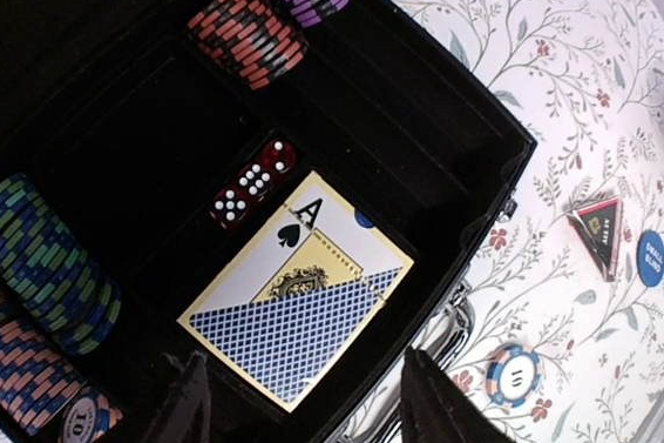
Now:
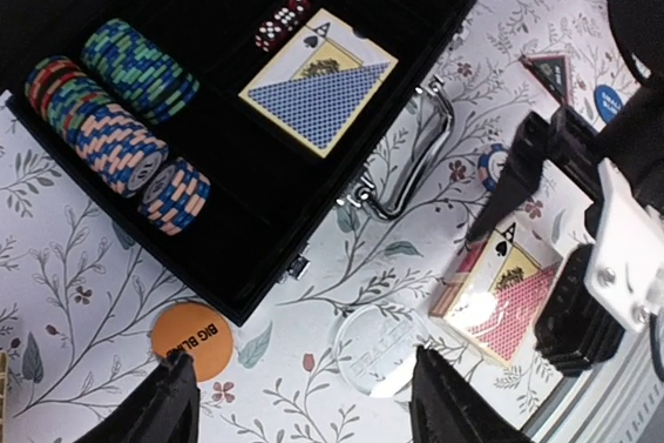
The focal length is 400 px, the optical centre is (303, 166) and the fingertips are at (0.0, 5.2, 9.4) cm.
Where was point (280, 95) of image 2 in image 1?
[236, 326]
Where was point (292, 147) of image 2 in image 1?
[249, 398]
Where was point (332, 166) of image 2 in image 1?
[299, 424]
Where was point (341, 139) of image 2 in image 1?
[316, 387]
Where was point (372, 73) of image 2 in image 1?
[374, 288]
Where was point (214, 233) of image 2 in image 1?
out of view
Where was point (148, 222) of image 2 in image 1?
out of view
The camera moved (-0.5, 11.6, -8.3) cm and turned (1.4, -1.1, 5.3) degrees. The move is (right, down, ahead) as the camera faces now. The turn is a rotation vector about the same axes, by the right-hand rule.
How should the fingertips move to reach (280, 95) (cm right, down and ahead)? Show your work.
In image 1: (236, 326)
Lens distortion: small
With the camera's turn undone = (236, 326) rotated by (-1.4, 1.1, -5.3) degrees = (259, 342)
Disparity in y = 342 − 95 = 247 px
Pixels from centre = 342 − 166 = 176 px
Depth = (focal length × move down − pixels from centre × move ahead) / disparity = (400 × 11.6 − 176 × (-8.3)) / 247 = (4640 − (-1460.8)) / 247 = 6100.8 / 247 = 24.7 cm
Right of the camera = (x − centre x) × depth / focal length = (280 − 303) × 24.7 / 400 = -1.4 cm
Down from the camera = (y − centre y) × depth / focal length = (95 − 166) × 24.7 / 400 = -4.4 cm
From the fingertips = (right, down, depth) − fingertips = (-1.4, -4.4, 24.7) − (0.0, 5.2, 9.4) = (-1.4, -9.6, 15.3) cm
If I closed now, would that point be between the fingertips? no
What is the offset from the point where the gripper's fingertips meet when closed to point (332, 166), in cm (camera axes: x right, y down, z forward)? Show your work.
In image 1: (299, 424)
Lens distortion: too large to triangulate
Depth ≈ 23.0 cm
Right of the camera = (x − centre x) × depth / focal length = (332 − 303) × 23.0 / 400 = 1.7 cm
Down from the camera = (y − centre y) × depth / focal length = (166 − 166) × 23.0 / 400 = 0.0 cm
From the fingertips = (right, down, depth) − fingertips = (1.7, 0.0, 23.0) − (0.0, 5.2, 9.4) = (1.7, -5.2, 13.6) cm
If I closed now, would that point be between the fingertips? no
